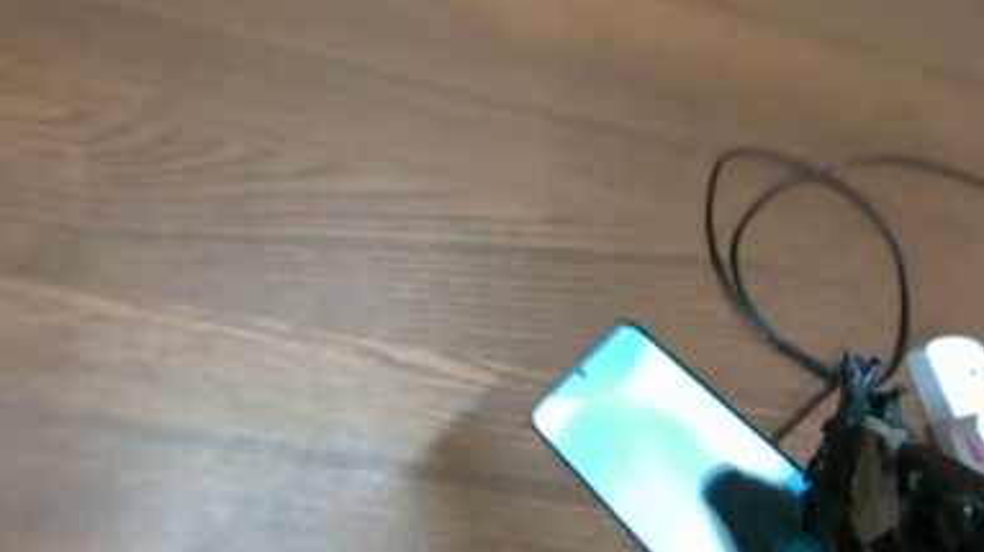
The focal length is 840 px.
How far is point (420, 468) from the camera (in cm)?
52.0
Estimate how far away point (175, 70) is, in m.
0.591
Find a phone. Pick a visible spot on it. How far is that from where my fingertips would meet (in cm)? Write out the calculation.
Where the fingertips would meet: at (361, 469), depth ≈ 9.5 cm
Phone: at (679, 465), depth ≈ 38.2 cm
Forward = object depth − fingertip depth = 38.2 − 9.5 = 28.7 cm
Right of the fingertips ≈ 14.3 cm
Down from the fingertips ≈ 10.1 cm
Total distance = √(forward² + right² + down²) = √(28.7² + 14.3² + 10.1²) = 33.6 cm
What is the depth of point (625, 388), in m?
0.403
